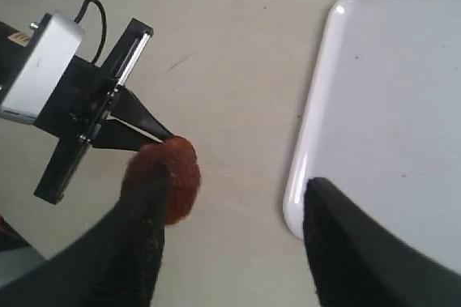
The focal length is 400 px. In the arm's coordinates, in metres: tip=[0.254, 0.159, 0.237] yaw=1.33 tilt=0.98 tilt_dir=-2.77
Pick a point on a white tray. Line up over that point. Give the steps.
White tray: pixel (395, 126)
Spot straight below the gripper: (448, 244)
Offset right in the image ≈ -0.026 m
Offset up in the image ≈ 0.101 m
Image right, in the arm's axes = (cos(yaw), sin(yaw)) = (cos(1.33), sin(1.33)) = (0.238, 0.971)
Image up, in the arm's axes = (-sin(yaw), cos(yaw)) = (-0.971, 0.238)
Move = offset right * image right + offset up * image up = -0.026 * (0.238, 0.971) + 0.101 * (-0.971, 0.238) = (-0.104, -0.001) m
Goal = tip + move = (0.254, 0.159) + (-0.104, -0.001) = (0.150, 0.158) m
Length of the move = sqrt((-0.104)^2 + (-0.001)^2) = 0.104 m
Lined up to begin with (within 0.02 m)? 0.104 >= 0.02, so no
